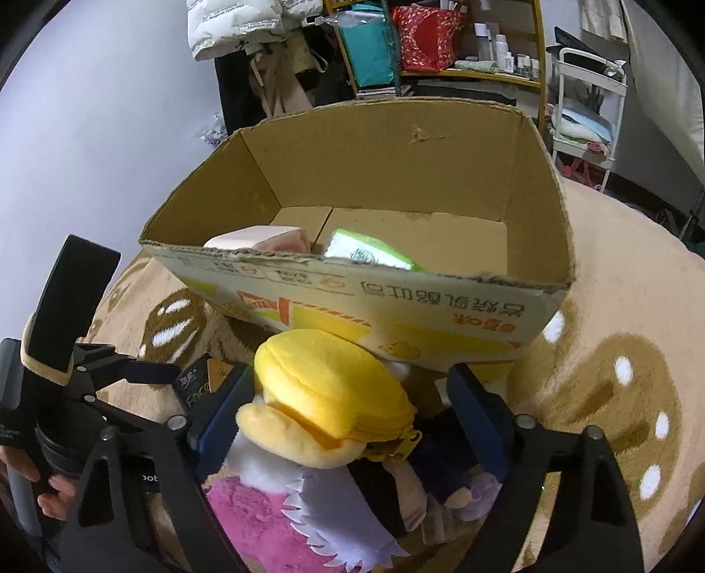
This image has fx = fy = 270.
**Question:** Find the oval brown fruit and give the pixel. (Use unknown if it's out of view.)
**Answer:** unknown

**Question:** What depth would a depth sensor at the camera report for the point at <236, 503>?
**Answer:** Looks like 11.1 centimeters.

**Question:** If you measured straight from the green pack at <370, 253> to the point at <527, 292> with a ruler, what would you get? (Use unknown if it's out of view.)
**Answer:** Approximately 7.6 centimeters.

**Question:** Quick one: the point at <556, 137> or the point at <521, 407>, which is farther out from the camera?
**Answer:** That would be the point at <556, 137>.

